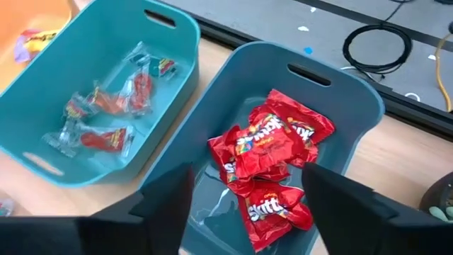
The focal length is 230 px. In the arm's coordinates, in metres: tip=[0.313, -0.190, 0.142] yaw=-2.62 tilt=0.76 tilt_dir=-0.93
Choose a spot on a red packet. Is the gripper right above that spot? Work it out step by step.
Red packet: at (267, 142)
Spot straight below the gripper: (252, 196)
Gap right in the image ≈ 0.018 m
Gap up in the image ≈ 0.054 m
Image right, in the arm's axes = (cos(yaw), sin(yaw)) = (cos(-2.62), sin(-2.62)) = (-0.867, -0.498)
Image up, in the arm's axes = (-sin(yaw), cos(yaw)) = (0.498, -0.867)
Move = gap right × image right + gap up × image up = 0.018 × (-0.867, -0.498) + 0.054 × (0.498, -0.867) = (0.011, -0.056) m
Goal = tip + move = (0.313, -0.190) + (0.011, -0.056) = (0.324, -0.246) m
Length of the move = √(0.011² + (-0.056)²) = 0.057 m
Lined up (within 0.02 m)? 0.057 ≥ 0.02, so no
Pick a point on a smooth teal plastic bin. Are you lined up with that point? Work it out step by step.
Smooth teal plastic bin: at (79, 59)
Spot straight below the gripper: (252, 196)
Gap right in the image ≈ -0.197 m
Gap up in the image ≈ 0.155 m
Image right, in the arm's axes = (cos(yaw), sin(yaw)) = (cos(-2.62), sin(-2.62)) = (-0.867, -0.498)
Image up, in the arm's axes = (-sin(yaw), cos(yaw)) = (0.498, -0.867)
Move = gap right × image right + gap up × image up = -0.197 × (-0.867, -0.498) + 0.155 × (0.498, -0.867) = (0.248, -0.036) m
Goal = tip + move = (0.313, -0.190) + (0.248, -0.036) = (0.561, -0.226) m
Length of the move = √(0.248² + (-0.036)²) = 0.251 m
Lined up (within 0.02 m)? 0.251 ≥ 0.02, so no
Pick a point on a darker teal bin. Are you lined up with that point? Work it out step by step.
Darker teal bin: at (255, 71)
Spot straight below the gripper: (252, 196)
Gap right in the image ≈ 0.009 m
Gap up in the image ≈ 0.131 m
Image right, in the arm's axes = (cos(yaw), sin(yaw)) = (cos(-2.62), sin(-2.62)) = (-0.867, -0.498)
Image up, in the arm's axes = (-sin(yaw), cos(yaw)) = (0.498, -0.867)
Move = gap right × image right + gap up × image up = 0.009 × (-0.867, -0.498) + 0.131 × (0.498, -0.867) = (0.057, -0.118) m
Goal = tip + move = (0.313, -0.190) + (0.057, -0.118) = (0.370, -0.308) m
Length of the move = √(0.057² + (-0.118)²) = 0.131 m
Lined up (within 0.02 m)? 0.131 ≥ 0.02, so no
